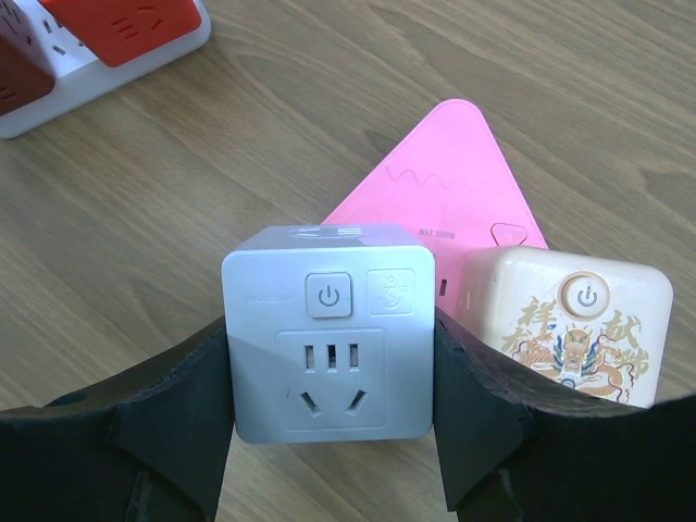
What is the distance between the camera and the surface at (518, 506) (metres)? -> 0.070 m.
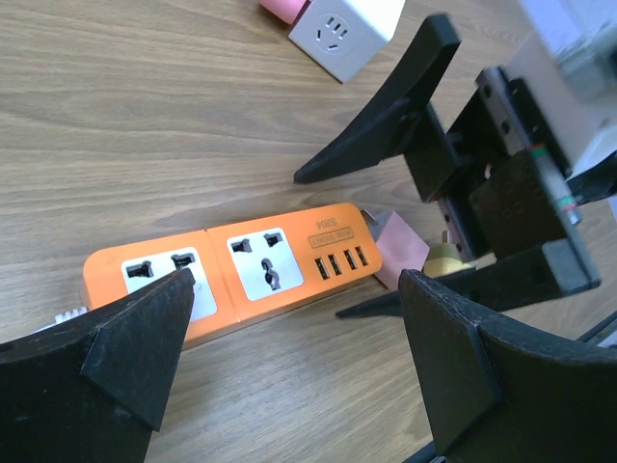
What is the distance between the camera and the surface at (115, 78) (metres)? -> 0.209 m.
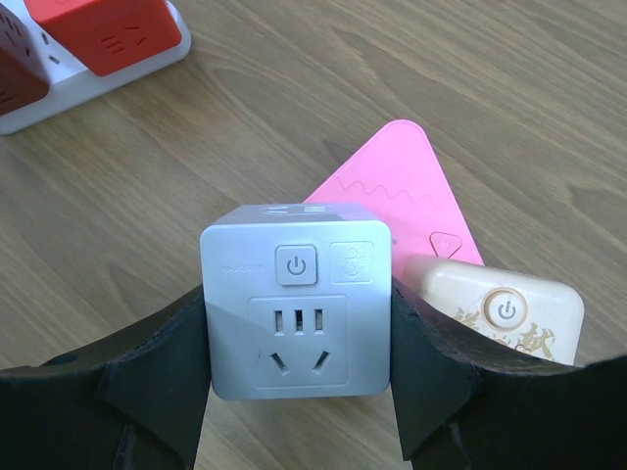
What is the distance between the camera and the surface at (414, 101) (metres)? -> 0.255 m.
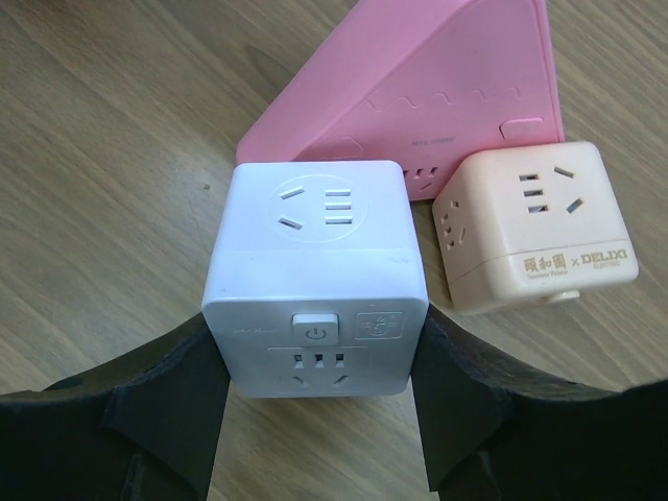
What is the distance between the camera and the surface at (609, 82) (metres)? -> 0.229 m.
